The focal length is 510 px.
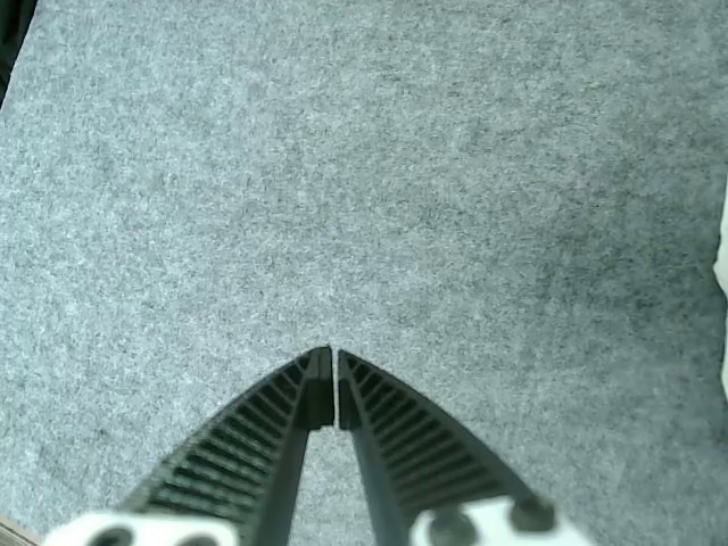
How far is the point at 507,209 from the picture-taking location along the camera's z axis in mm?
258

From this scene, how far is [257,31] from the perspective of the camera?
30.5 cm

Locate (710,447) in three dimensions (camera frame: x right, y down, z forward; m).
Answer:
(0.154, 0.077, 0.227)

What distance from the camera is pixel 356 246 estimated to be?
27.8 cm

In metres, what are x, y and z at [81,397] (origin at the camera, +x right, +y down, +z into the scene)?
(-0.171, 0.076, 0.315)

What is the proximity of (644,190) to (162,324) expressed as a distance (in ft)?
0.881

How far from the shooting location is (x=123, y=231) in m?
0.318

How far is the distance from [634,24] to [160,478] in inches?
11.01

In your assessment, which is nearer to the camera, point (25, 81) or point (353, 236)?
point (353, 236)

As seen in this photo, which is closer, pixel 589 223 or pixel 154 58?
pixel 589 223

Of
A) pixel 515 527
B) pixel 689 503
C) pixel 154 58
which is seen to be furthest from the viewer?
pixel 154 58

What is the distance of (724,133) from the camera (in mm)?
236

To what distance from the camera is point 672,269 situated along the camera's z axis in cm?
23.7

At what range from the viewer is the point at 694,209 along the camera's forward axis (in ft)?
0.775

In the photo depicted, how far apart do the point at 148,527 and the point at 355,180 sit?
0.227 meters

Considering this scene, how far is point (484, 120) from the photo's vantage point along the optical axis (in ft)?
0.871

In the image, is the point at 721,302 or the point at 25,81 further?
the point at 25,81

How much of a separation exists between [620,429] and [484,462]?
0.180 metres

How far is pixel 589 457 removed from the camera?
23.8cm

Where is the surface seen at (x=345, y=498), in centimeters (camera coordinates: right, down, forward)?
(-0.9, 11.7, 26.7)

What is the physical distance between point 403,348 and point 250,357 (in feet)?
0.288

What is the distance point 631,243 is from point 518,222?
0.171 ft

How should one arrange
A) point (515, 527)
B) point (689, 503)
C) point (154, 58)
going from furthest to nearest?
1. point (154, 58)
2. point (689, 503)
3. point (515, 527)
